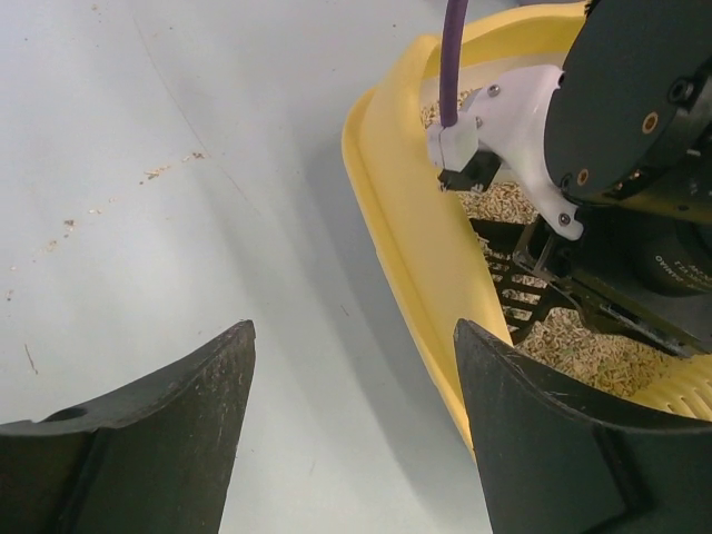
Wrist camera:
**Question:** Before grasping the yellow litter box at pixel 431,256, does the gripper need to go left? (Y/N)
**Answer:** N

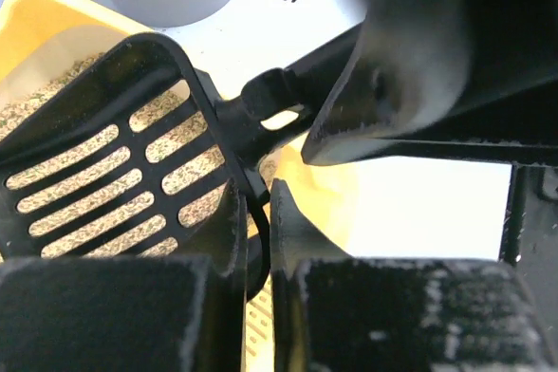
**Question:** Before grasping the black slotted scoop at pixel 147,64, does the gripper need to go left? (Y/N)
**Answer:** Y

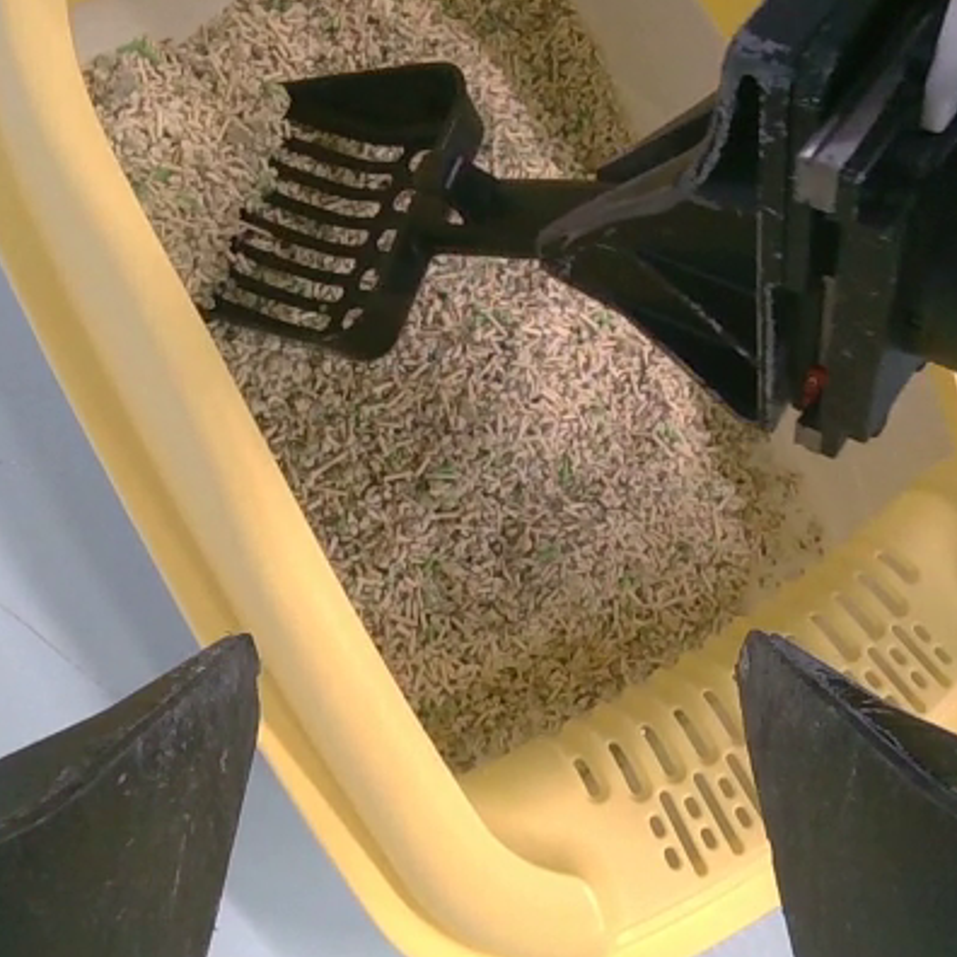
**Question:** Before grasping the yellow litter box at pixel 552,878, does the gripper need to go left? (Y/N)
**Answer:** N

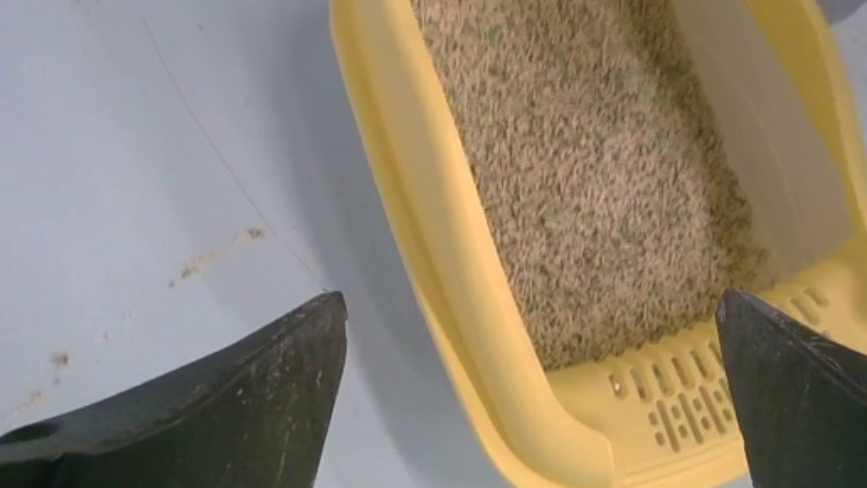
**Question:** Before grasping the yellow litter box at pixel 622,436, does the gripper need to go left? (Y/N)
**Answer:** N

